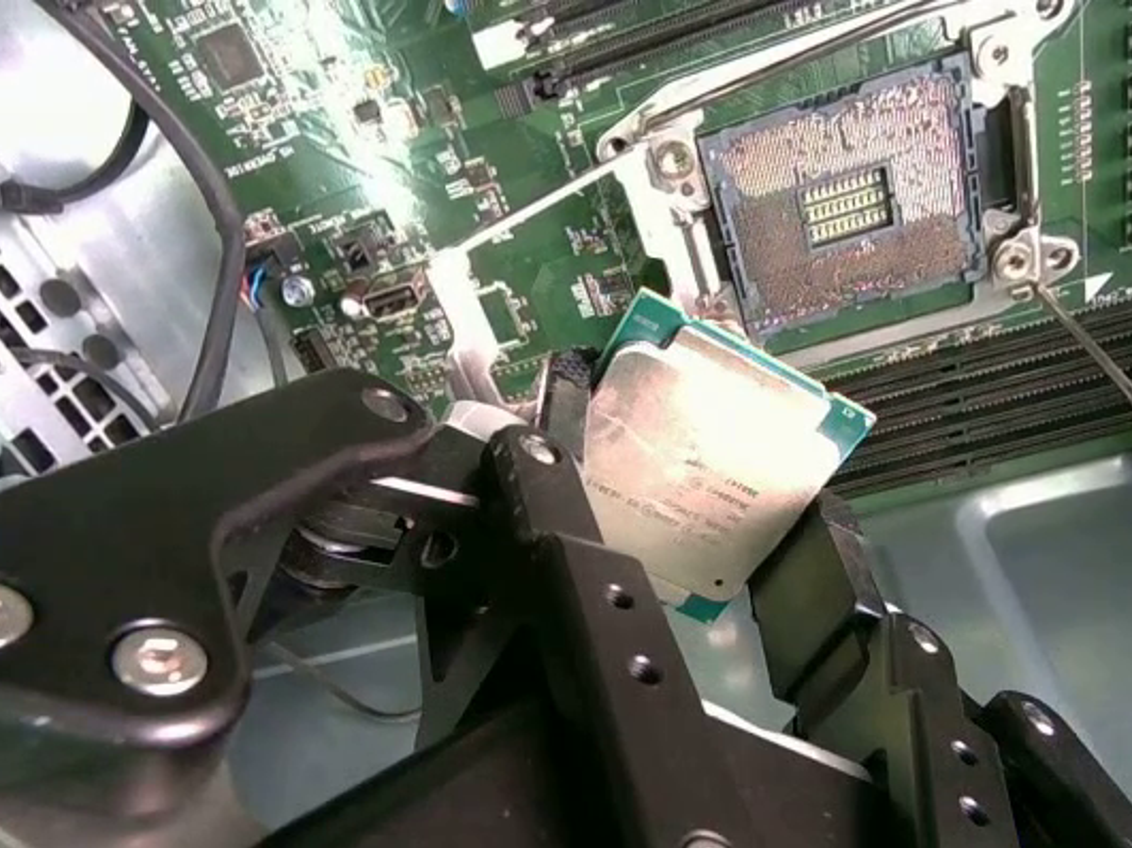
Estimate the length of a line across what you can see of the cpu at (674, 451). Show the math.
Actual size ~ 4.2 cm
Endpoints: (588, 401), (794, 521)
Size in pixels = sqrt((794 - 588)**2 + (521 - 401)**2) = 238 px
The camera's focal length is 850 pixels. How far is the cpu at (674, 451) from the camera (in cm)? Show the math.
Depth = focal length * actual size / size in pixels = 850 * 4.2 / 238 = 15.0 cm
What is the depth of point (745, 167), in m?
0.189
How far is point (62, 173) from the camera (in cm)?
20.4
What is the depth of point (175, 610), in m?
0.068
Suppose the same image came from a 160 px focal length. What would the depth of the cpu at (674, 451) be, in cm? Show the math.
Depth = focal length * actual size / size in pixels = 160 * 4.2 / 238 = 2.8 cm
